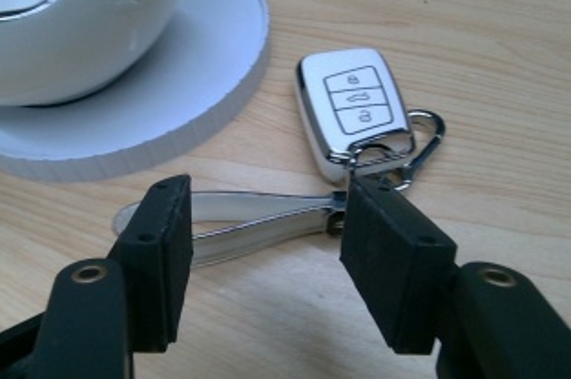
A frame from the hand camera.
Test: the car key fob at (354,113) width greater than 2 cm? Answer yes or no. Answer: yes
